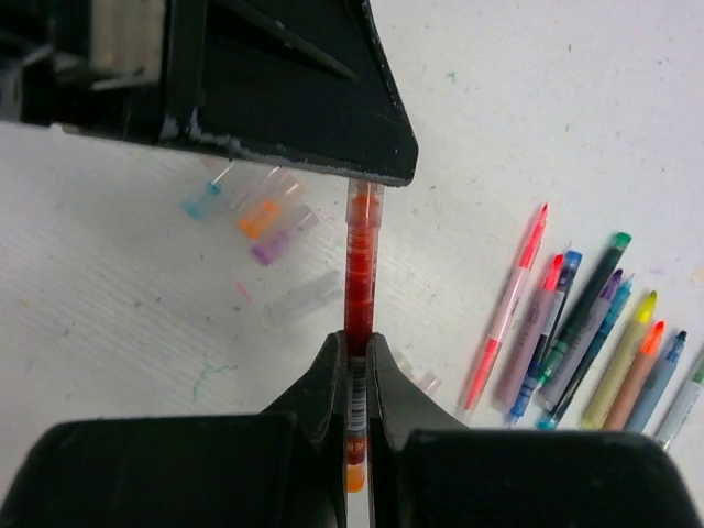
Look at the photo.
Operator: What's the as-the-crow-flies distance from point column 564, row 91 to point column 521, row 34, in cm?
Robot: 4.6cm.
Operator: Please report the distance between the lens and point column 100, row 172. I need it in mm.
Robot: 220mm.
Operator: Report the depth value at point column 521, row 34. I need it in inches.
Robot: 10.8in.
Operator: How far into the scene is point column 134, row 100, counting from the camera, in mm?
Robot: 60mm.
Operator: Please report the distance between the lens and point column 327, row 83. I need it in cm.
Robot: 9.8cm.
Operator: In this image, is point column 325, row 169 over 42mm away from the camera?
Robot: Yes.
